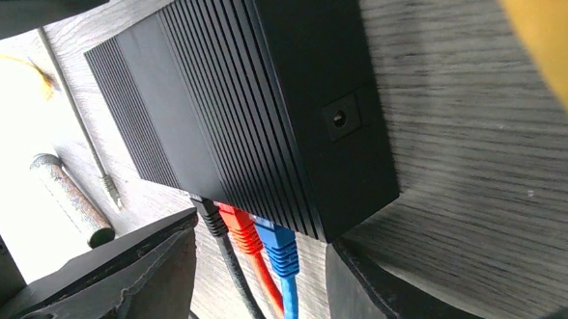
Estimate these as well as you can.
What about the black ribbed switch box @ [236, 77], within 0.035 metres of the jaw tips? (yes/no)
No.

